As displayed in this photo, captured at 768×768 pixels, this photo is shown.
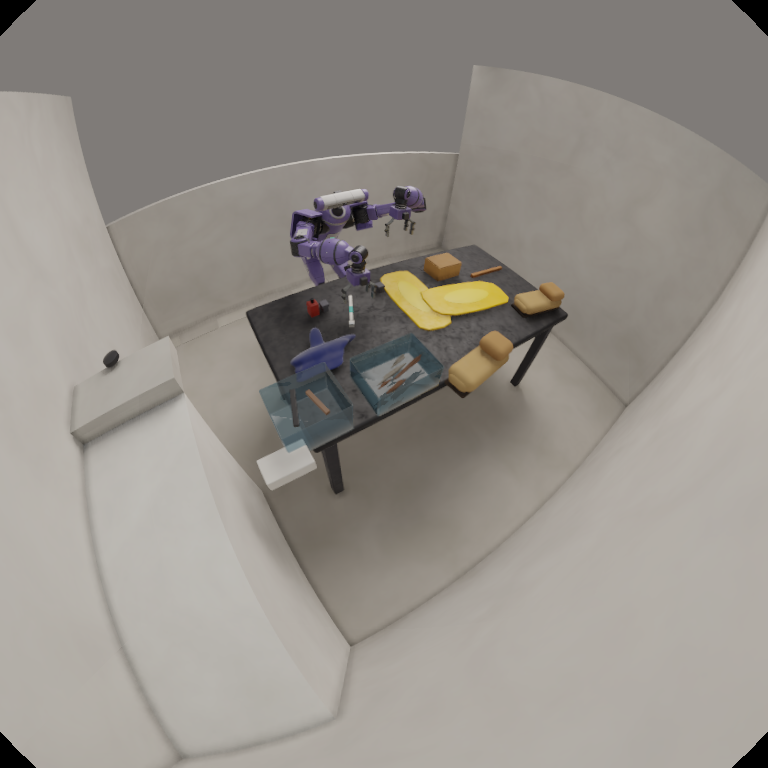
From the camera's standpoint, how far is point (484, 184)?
2.564 metres

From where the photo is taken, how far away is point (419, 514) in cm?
166.6

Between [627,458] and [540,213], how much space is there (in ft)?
7.421

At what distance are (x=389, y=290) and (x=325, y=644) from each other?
1.662 metres

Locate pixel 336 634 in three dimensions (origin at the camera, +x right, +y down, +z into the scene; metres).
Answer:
(-0.220, 1.160, 1.110)

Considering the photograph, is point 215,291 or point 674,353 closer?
point 674,353

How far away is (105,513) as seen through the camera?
60.0 centimetres

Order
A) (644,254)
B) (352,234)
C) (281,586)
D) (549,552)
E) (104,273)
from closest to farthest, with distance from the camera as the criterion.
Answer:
(549,552), (281,586), (104,273), (644,254), (352,234)

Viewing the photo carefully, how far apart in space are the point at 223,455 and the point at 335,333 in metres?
0.738

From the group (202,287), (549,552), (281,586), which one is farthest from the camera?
(202,287)

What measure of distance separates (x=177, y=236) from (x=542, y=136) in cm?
304.5

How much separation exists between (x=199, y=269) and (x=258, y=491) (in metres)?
1.859

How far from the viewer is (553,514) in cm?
122.2

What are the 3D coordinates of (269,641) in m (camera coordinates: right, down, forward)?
(-0.256, 0.576, 0.497)

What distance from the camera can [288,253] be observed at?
2570 mm

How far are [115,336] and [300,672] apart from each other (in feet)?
6.017

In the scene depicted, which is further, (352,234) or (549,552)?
(352,234)

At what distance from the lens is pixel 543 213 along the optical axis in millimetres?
2205

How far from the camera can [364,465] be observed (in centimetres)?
183.3

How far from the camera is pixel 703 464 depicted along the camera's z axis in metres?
0.352

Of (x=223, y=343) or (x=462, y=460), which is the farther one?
(x=223, y=343)

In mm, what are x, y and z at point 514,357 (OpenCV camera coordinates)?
(1103, -224, 2476)

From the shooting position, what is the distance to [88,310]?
1.009 m
